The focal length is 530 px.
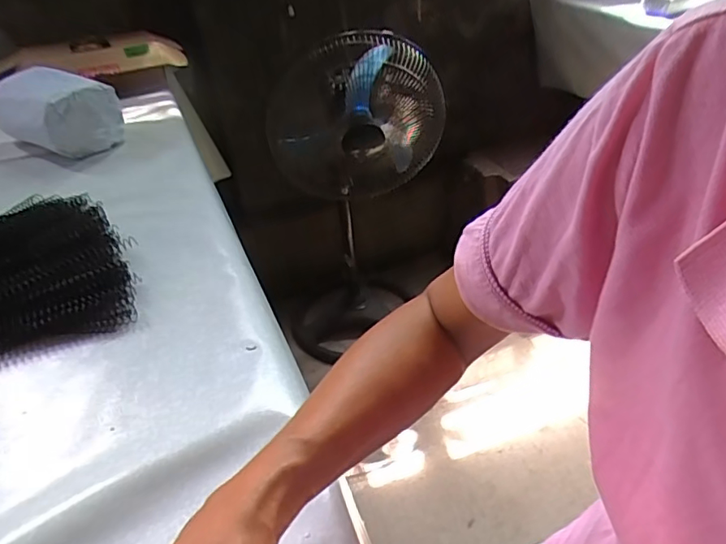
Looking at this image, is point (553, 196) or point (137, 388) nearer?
point (553, 196)

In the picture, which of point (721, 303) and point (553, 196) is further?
point (553, 196)

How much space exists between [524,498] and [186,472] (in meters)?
1.071

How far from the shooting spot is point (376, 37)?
1.129 m

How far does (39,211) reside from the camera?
605mm

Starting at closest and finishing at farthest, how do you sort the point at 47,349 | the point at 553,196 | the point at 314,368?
the point at 553,196 < the point at 47,349 < the point at 314,368

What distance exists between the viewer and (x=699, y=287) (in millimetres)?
171

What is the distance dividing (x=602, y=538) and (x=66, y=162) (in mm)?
874

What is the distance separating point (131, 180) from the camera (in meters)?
0.780

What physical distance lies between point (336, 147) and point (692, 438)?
1.161 m

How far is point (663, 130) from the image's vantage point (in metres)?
0.202

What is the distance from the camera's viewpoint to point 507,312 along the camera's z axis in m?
0.303

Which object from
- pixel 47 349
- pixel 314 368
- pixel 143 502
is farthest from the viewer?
pixel 314 368

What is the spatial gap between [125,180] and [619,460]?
2.436 ft

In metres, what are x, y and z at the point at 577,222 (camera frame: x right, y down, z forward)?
(0.098, -0.023, 0.243)

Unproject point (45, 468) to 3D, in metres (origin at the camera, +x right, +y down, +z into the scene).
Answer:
(-0.232, 0.143, 0.389)

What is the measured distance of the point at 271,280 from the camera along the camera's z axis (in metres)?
1.807

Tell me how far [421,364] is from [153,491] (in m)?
0.203

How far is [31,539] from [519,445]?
1.212 metres

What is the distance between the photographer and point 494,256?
30.1 cm

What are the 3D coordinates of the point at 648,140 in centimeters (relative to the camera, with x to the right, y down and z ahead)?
(11.0, -5.0, 20.5)

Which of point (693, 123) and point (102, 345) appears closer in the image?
point (693, 123)

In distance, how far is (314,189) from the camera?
1409 millimetres
